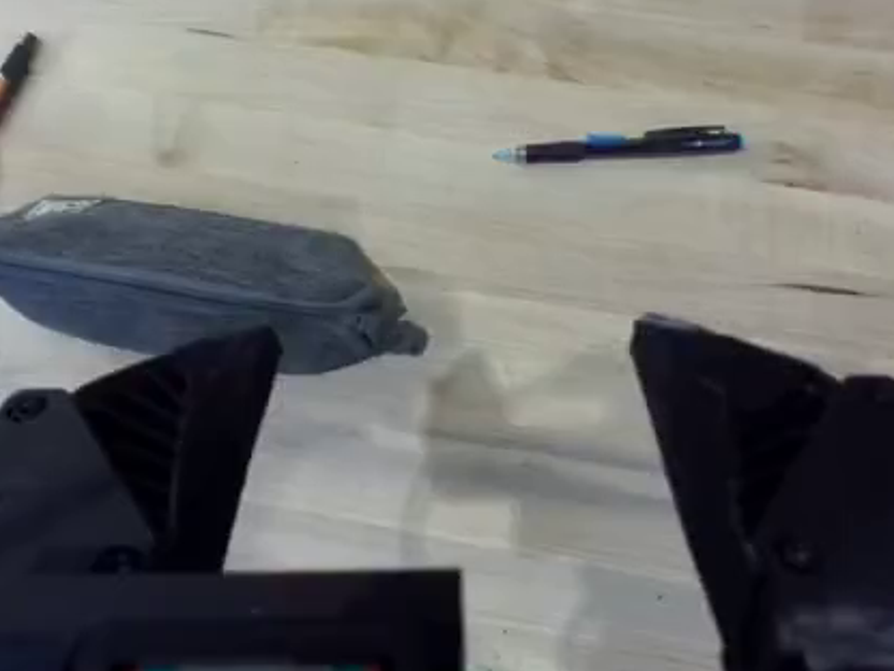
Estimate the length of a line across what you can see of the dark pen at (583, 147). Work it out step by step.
Physical size ~ 14.1 cm
Edge pixels: (499, 152), (739, 138)
Size in the image = sqrt((739 - 499)**2 + (152 - 138)**2) = 240 px
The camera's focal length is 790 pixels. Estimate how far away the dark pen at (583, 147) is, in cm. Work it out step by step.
Depth = focal length * physical size / size in the image = 790 * 14.1 / 240 = 46.4 cm
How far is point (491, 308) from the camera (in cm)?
46.9
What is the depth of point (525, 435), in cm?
45.9
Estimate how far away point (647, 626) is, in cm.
44.2
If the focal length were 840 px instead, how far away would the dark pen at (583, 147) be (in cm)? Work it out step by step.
Depth = focal length * physical size / size in the image = 840 * 14.1 / 240 = 49.4 cm
